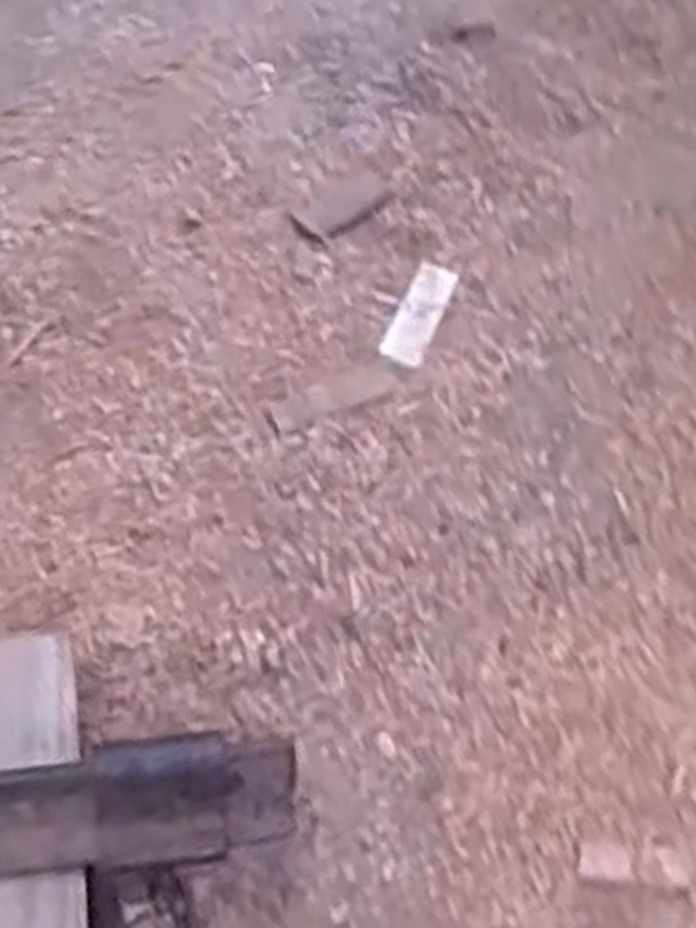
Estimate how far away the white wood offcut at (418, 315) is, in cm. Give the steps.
Endpoints: (441, 266), (397, 365)
Physical size ≈ 6.7 cm
Size in pixels = √((441 − 397)² + (365 − 266)²) = 108 px
Focal length ≈ 1230 px
Depth = focal length × physical size / size in pixels = 1230 × 6.7 / 108 = 76.3 cm
